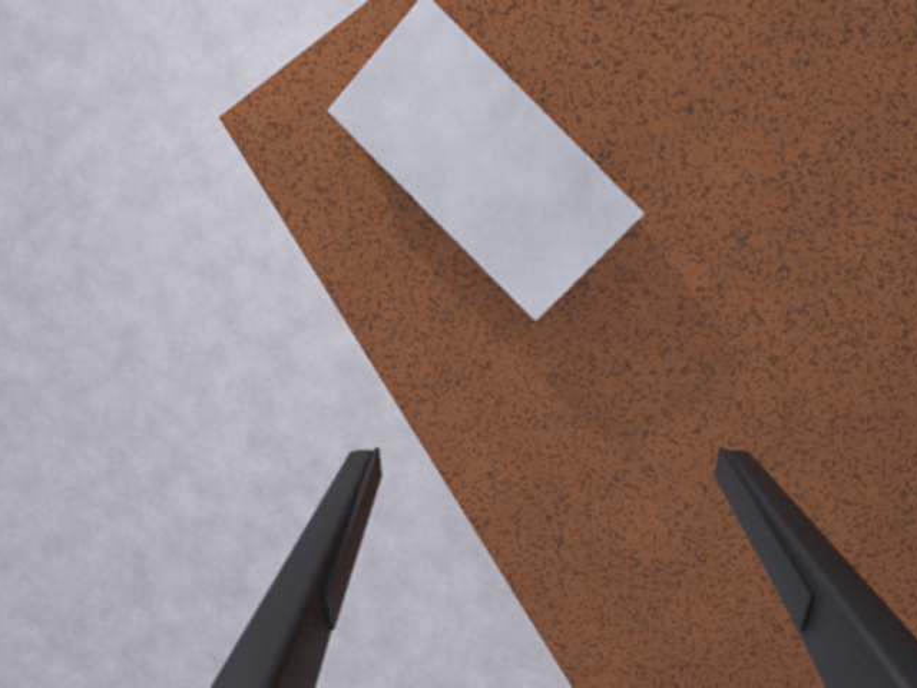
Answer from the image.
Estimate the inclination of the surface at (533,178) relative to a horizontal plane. 0°
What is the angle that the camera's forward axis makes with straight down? 15°
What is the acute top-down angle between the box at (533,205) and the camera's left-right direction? 44°
